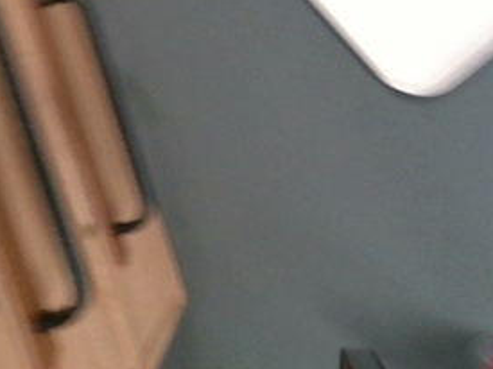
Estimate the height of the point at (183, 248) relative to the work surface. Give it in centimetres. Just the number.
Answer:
0.0
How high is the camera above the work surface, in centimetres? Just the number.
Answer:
57.9
